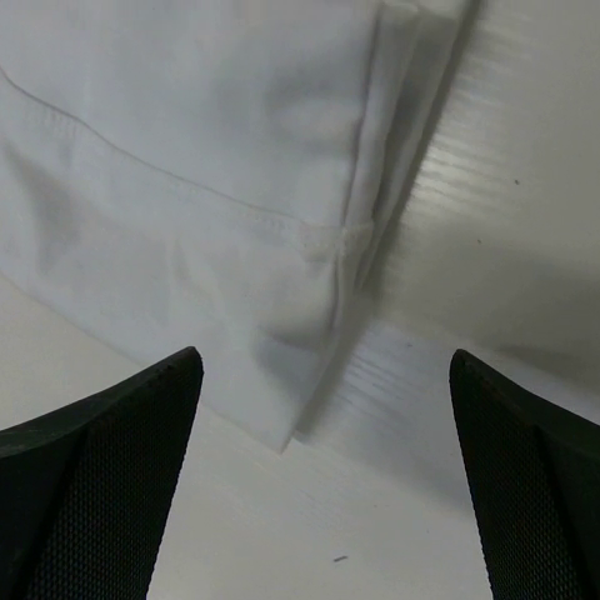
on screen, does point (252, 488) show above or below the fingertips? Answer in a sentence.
In the image, point (252, 488) is below the fingertips.
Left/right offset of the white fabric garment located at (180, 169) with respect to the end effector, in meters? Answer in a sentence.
The lateral offset of the white fabric garment located at (180, 169) from the gripper fingertips is 0.058m to the left.
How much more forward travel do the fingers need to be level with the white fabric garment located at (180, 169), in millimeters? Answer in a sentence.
The forward offset of the white fabric garment located at (180, 169) from the gripper's fingertips along the gripper's pointing direction is 77mm.
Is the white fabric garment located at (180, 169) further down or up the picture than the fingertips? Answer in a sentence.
The white fabric garment located at (180, 169) is further up in the picture.
